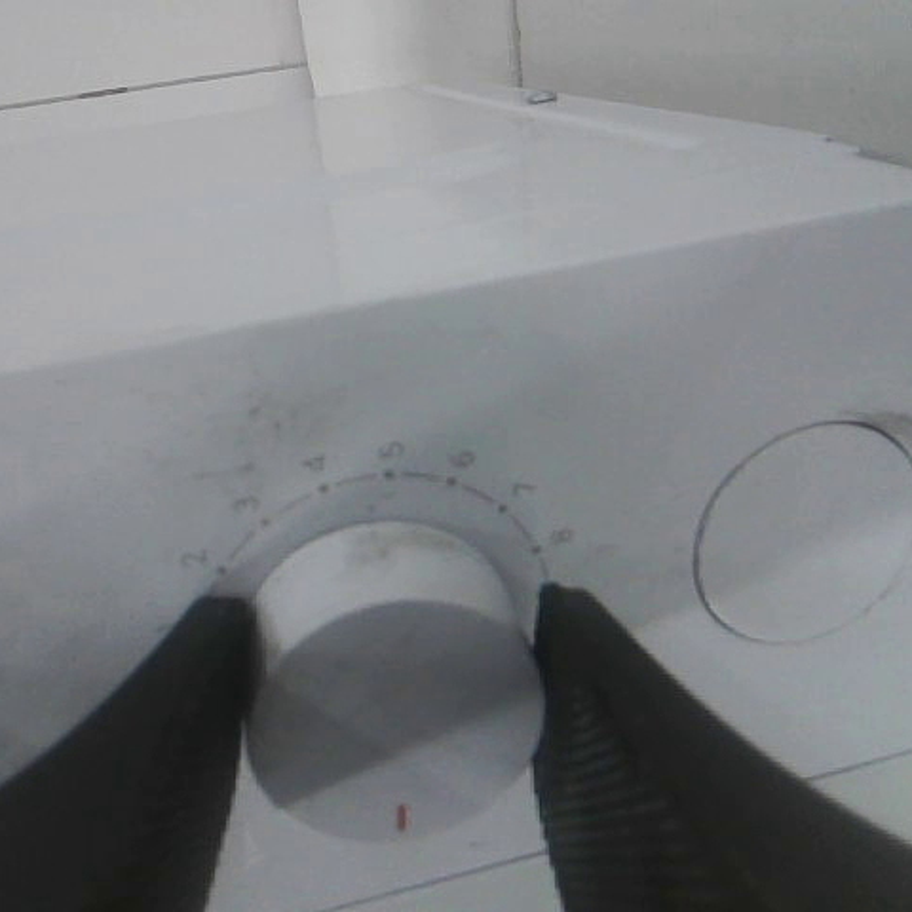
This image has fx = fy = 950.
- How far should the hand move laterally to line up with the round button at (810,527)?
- 60 millimeters right to line up with the round button at (810,527).
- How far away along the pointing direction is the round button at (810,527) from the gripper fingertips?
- Still 18 millimeters.
